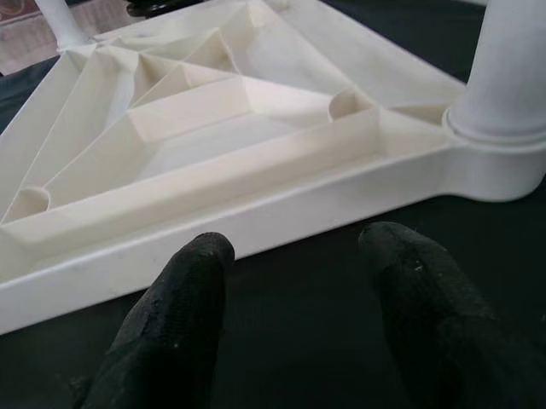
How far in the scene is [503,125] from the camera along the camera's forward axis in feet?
0.47

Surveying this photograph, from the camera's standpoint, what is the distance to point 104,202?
18.4cm

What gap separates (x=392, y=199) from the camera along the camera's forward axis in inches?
6.57

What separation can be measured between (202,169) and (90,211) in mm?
65

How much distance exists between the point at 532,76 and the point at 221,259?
13.6 cm

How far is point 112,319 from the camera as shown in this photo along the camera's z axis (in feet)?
0.56

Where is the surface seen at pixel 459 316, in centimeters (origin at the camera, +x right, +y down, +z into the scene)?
(3.2, 1.9, 5.9)

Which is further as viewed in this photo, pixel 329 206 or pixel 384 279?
pixel 329 206

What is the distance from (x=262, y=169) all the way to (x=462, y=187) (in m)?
0.10

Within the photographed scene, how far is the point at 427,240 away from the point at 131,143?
235 millimetres

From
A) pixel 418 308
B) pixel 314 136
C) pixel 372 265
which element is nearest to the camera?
pixel 418 308

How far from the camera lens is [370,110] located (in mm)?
181

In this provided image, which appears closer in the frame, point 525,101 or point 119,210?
point 525,101

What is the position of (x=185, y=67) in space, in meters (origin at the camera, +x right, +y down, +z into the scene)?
(-0.076, -0.117, 0.298)

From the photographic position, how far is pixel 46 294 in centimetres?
16.3

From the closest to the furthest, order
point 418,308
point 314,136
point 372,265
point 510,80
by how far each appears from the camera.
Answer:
point 418,308 → point 372,265 → point 510,80 → point 314,136

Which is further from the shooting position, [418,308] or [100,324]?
[100,324]

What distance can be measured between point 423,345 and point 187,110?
24.3 centimetres

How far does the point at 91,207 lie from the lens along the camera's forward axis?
185 mm

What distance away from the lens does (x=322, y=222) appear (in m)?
0.17

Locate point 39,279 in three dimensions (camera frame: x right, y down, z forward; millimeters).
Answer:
(-106, 35, 157)

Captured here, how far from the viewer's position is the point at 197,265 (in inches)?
3.05

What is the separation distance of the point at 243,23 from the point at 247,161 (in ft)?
0.91
